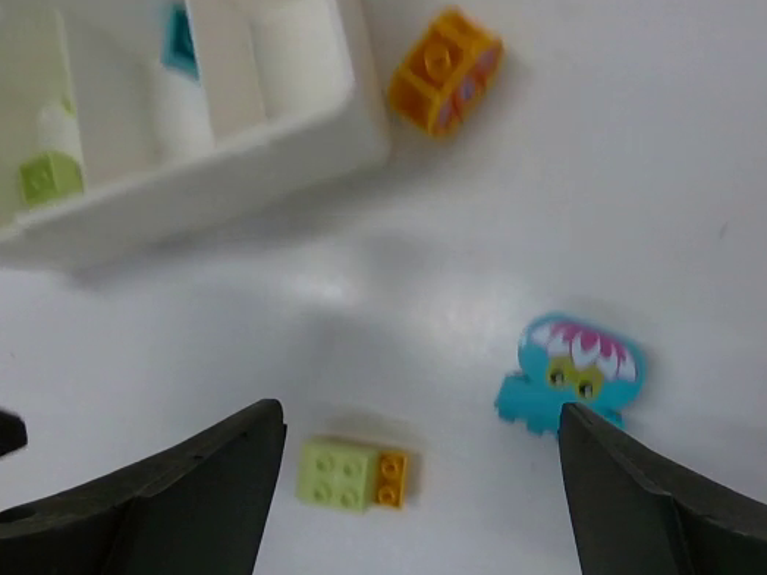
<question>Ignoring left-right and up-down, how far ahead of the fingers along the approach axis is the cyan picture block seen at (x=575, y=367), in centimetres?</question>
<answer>9.3 cm</answer>
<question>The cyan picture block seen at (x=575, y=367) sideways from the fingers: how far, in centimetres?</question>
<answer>right 7.2 cm</answer>
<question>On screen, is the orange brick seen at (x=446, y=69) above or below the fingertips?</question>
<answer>above</answer>
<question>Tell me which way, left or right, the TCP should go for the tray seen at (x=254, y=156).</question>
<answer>left</answer>
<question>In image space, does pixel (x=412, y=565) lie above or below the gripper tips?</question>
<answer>below</answer>
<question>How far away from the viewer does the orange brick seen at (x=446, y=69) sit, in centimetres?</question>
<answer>29.8 cm</answer>
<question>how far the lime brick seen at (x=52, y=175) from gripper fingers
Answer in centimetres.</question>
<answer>37.5 cm</answer>
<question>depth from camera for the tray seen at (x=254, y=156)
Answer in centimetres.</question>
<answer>28.0 cm</answer>
